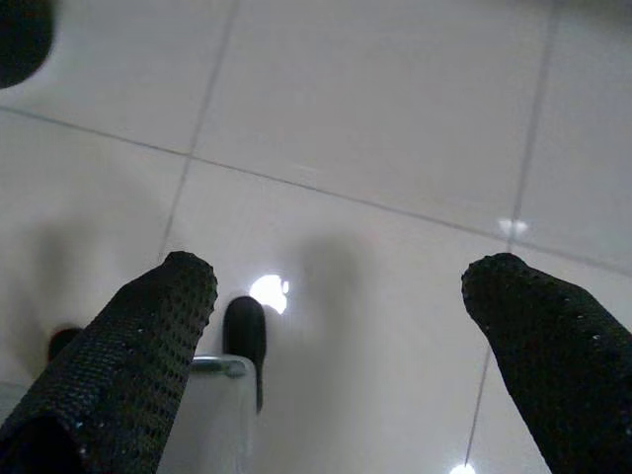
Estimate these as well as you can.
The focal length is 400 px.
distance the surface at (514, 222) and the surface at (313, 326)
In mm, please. About 364 millimetres.
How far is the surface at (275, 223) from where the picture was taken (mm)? The camera is 614 millimetres from the surface at (275, 223).
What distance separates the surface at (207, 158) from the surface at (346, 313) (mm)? Roughly 321 millimetres in a straight line.
